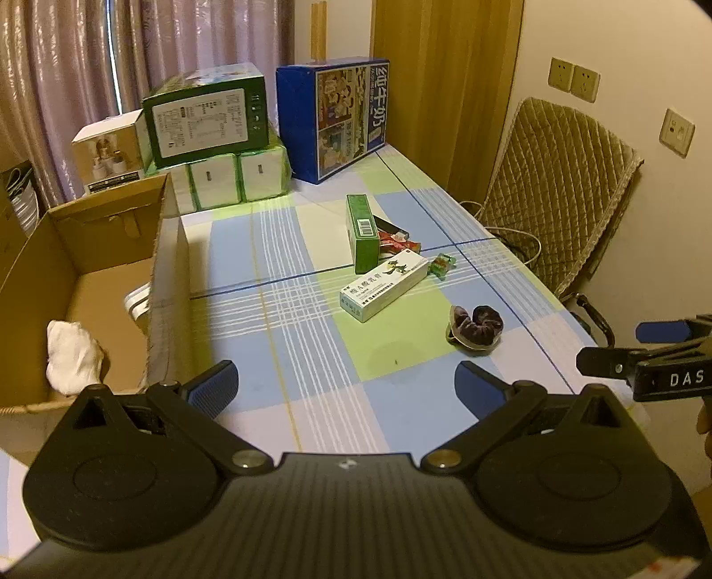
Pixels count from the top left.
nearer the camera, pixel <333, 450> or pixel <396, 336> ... pixel <333, 450>
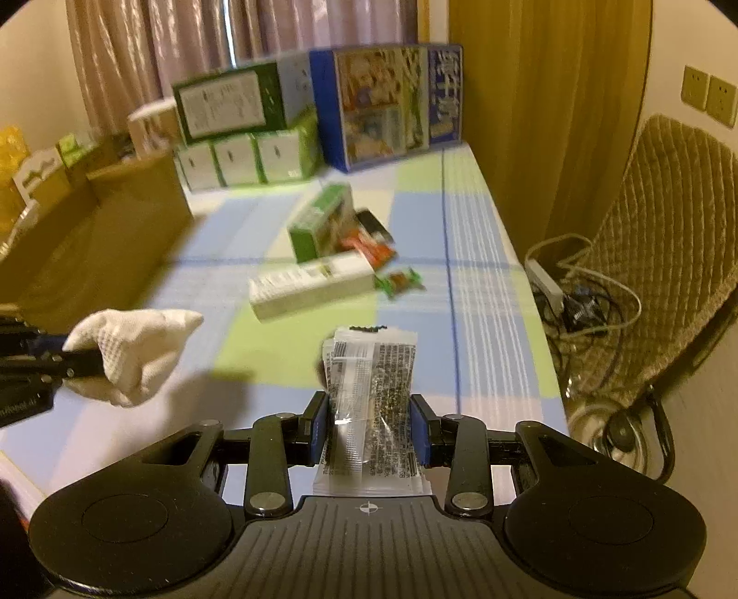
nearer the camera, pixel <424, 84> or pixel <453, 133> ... pixel <424, 84>
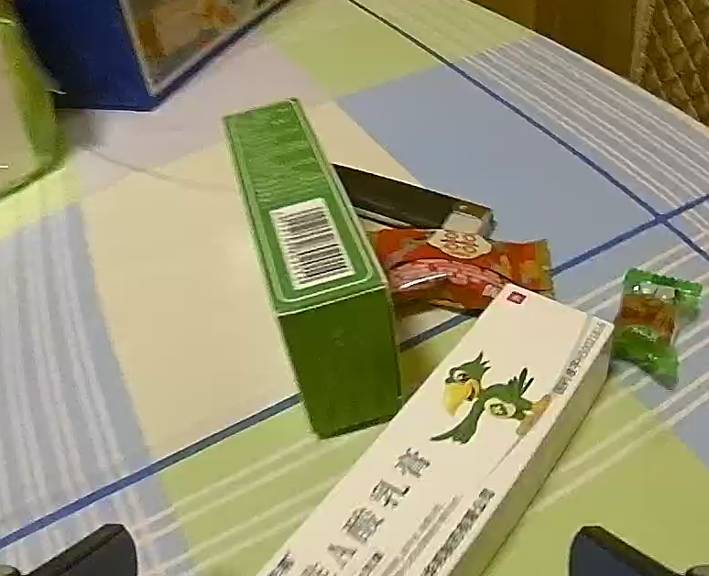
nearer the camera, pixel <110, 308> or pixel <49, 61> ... pixel <110, 308>
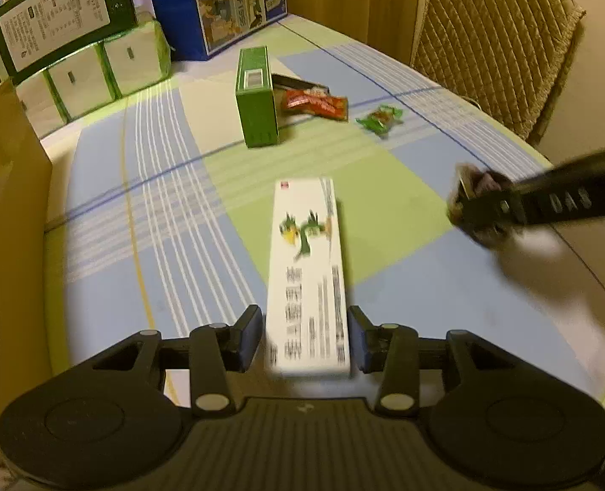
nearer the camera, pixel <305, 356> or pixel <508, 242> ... pixel <305, 356>
